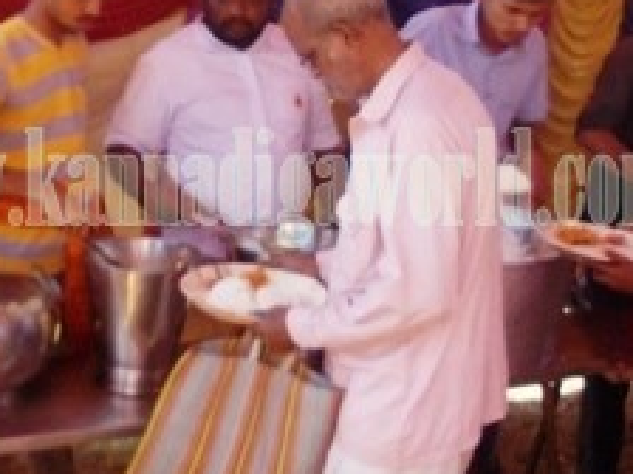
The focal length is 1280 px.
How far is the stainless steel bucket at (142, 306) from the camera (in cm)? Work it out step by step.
Endpoints: (141, 234), (141, 397)
True size: about 35.8 cm
Size in the image = 397 - 234 = 163 px
Distance = focal length * true size / size in the image = 1280 * 35.8 / 163 = 281.1 cm
